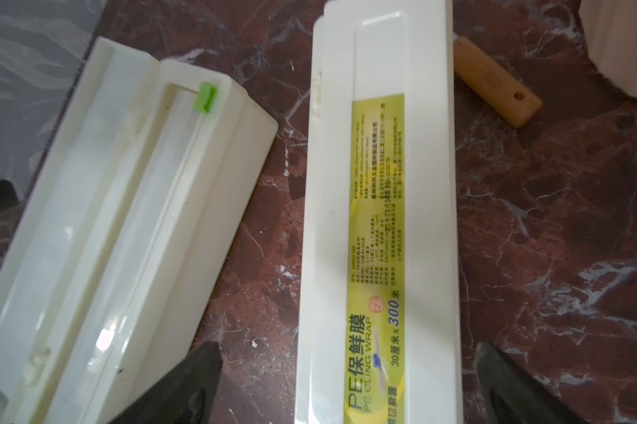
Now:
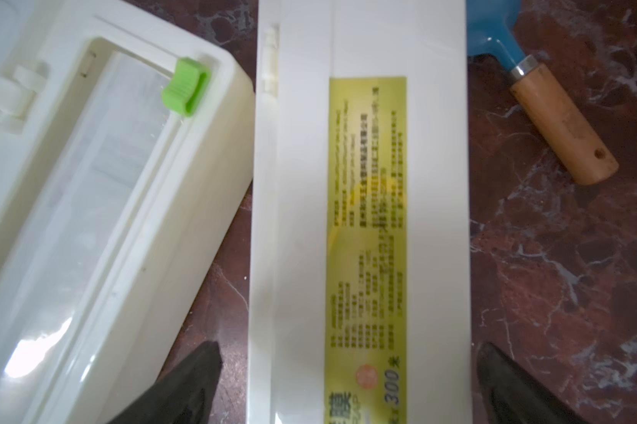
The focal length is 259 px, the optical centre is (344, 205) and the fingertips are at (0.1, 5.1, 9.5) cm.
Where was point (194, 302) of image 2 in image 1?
[229, 251]
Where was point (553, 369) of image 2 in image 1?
[507, 296]
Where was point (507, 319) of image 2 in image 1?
[461, 252]
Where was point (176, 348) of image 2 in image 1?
[219, 284]
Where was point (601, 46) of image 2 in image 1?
[534, 7]
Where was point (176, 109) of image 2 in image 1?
[201, 110]
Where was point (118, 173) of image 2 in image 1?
[177, 154]
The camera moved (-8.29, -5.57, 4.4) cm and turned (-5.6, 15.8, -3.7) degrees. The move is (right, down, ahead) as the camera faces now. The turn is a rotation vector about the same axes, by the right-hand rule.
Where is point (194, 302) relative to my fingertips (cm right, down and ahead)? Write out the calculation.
In image 1: (229, 251)
Lens distortion: small
With the camera's turn undone = (229, 251) rotated by (5.6, -15.8, 3.7) degrees = (128, 220)
Parallax in y = 220 - 302 = -82 px
Pixels from centre = 220 - 205 = 15 px
Depth = (focal length * move down - pixels from centre * move ahead) / parallax = (259 * (-5.57) - 15 * 4.4) / (-82) = (-1442.63 - 66) / (-82) = -1508.63 / (-82) = 18.4 cm
Right of the camera: about -10.7 cm
Down from the camera: about 6.5 cm
Offset = (right, down, depth) - fingertips = (-10.7, 6.5, 18.4) - (0.1, 5.1, 9.5) = (-10.8, 1.4, 8.9) cm
Between the fingers? no
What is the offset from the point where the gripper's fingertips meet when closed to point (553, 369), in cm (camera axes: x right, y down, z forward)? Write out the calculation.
In image 1: (507, 296)
Lens distortion: small
With the camera's turn undone = (507, 296) rotated by (5.6, -15.8, 3.7) degrees = (413, 266)
Parallax in x = 413 - 553 = -140 px
Pixels from centre = 413 - 344 = 69 px
Depth = (focal length * move right - pixels from centre * move ahead) / parallax = (259 * (-8.29) - 69 * 4.4) / (-140) = (-2147.11 - 303.6) / (-140) = -2450.71 / (-140) = 17.5 cm
Right of the camera: about 14.2 cm
Down from the camera: about 10.4 cm
Offset = (right, down, depth) - fingertips = (14.2, 10.4, 17.5) - (0.1, 5.1, 9.5) = (14.1, 5.3, 8.0) cm
Between the fingers? no
